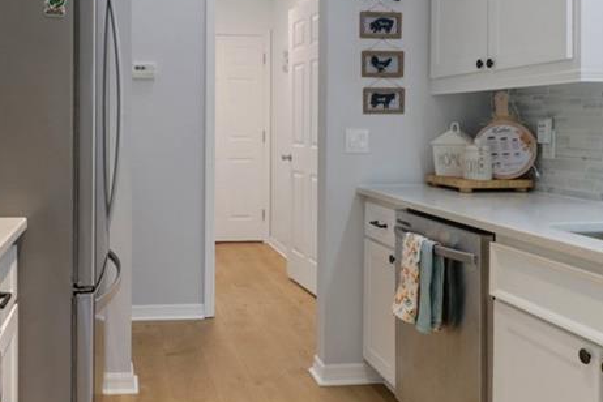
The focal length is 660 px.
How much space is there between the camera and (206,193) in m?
4.16

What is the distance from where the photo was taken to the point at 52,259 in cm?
192

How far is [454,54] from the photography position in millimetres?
2960

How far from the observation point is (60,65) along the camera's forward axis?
187 centimetres

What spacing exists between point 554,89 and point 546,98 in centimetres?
8

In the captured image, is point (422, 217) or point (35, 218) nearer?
point (35, 218)

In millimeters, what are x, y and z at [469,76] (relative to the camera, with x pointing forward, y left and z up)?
(2875, -690, 531)

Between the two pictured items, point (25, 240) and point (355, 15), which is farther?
point (355, 15)

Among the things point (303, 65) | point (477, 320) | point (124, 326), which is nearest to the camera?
point (477, 320)

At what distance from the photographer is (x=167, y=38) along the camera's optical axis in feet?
13.2

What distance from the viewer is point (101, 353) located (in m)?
2.19

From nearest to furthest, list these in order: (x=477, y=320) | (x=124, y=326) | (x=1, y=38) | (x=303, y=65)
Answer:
(x=1, y=38), (x=477, y=320), (x=124, y=326), (x=303, y=65)

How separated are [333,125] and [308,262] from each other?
1953 millimetres

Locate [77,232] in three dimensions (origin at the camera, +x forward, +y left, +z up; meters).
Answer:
(1.93, 0.67, -0.10)

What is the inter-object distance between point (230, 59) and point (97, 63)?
4.60 metres

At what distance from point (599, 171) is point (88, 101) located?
1916mm

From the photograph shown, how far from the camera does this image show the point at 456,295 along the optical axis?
2270mm

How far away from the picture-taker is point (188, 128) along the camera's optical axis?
4.11 meters

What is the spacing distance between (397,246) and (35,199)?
1.39 metres

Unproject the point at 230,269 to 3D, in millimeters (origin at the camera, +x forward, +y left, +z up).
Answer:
(5558, 612, -562)

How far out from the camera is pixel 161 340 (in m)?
3.72

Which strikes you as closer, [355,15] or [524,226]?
[524,226]

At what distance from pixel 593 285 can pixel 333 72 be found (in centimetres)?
167
